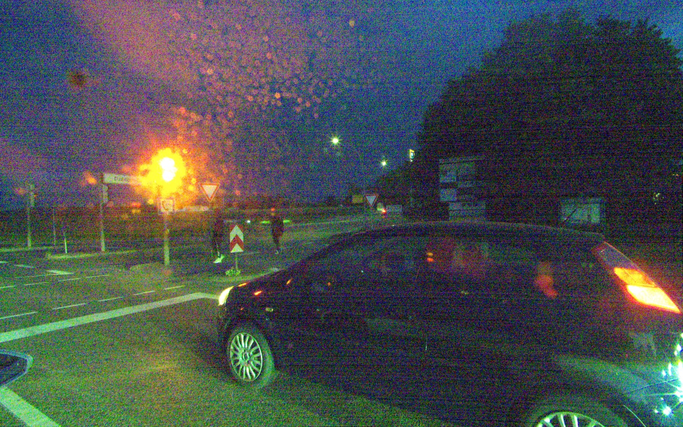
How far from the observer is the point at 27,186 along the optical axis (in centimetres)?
2089

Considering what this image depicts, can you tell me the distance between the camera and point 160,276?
392 inches

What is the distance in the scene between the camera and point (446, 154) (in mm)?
24532

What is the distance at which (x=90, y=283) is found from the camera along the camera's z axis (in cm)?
875

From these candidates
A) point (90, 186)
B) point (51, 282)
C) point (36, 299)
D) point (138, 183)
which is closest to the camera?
point (36, 299)

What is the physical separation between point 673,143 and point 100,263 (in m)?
26.2

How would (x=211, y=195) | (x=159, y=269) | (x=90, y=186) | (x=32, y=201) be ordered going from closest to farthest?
(x=159, y=269)
(x=211, y=195)
(x=90, y=186)
(x=32, y=201)

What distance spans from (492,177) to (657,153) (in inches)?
305

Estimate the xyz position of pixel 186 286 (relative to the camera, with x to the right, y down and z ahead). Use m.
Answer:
(-3.69, 1.52, 8.29)

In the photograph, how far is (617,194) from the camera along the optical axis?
67.3ft

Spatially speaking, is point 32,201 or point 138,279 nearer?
point 138,279

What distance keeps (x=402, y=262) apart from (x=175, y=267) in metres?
10.7

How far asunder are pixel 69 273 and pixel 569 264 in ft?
41.9

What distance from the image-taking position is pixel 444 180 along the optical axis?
25451 mm

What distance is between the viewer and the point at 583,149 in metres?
20.8

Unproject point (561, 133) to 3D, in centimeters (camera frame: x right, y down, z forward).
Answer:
(1216, -459, 1936)

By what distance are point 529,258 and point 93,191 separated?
20.0 metres

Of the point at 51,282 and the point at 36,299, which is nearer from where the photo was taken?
the point at 36,299

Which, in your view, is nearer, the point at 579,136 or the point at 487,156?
the point at 579,136

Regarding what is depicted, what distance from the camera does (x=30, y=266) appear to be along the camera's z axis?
12326mm

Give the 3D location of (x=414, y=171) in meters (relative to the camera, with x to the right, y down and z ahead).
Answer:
(5.40, -3.48, 25.94)

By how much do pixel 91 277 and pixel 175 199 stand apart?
3.54 m

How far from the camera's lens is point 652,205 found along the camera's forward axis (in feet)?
100
